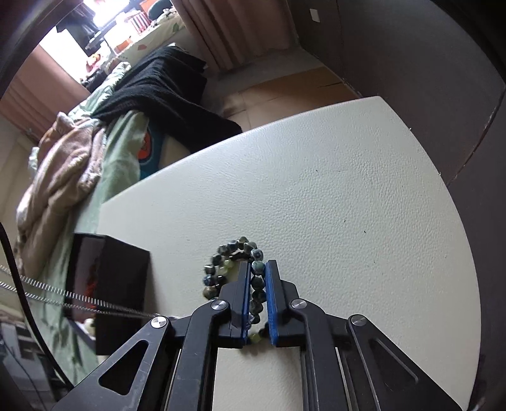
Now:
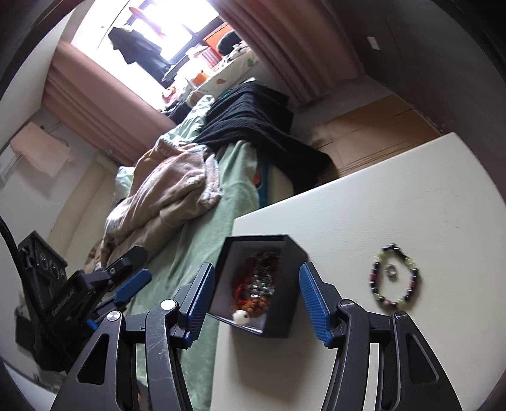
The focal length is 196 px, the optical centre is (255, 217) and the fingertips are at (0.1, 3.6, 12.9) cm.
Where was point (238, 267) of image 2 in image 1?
[92, 264]
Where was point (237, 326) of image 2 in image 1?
[88, 335]
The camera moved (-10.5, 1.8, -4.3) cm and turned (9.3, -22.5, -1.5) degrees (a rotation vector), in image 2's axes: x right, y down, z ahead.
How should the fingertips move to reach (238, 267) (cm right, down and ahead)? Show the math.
Same point in image 1: (92, 264)
Lens distortion: too large to triangulate
Depth by eye ≈ 27.7 cm
Right of the camera ≈ -2.5 cm
Down from the camera ≈ 7.3 cm
Offset = (right, down, depth) - fingertips = (-2.5, 7.3, 27.7) - (0.1, 3.6, 12.9) = (-2.6, 3.7, 14.8) cm
Would closing now pinch that exact spot? no
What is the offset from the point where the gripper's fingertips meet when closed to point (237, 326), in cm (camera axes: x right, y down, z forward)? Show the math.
Same point in image 1: (88, 335)
Lens distortion: too large to triangulate
Depth by eye ≈ 18.2 cm
Right of the camera ≈ -2.0 cm
Down from the camera ≈ 11.4 cm
Offset = (right, down, depth) - fingertips = (-2.0, 11.4, 18.2) - (0.1, 3.6, 12.9) = (-2.1, 7.8, 5.3) cm
Would closing now pinch that exact spot? no
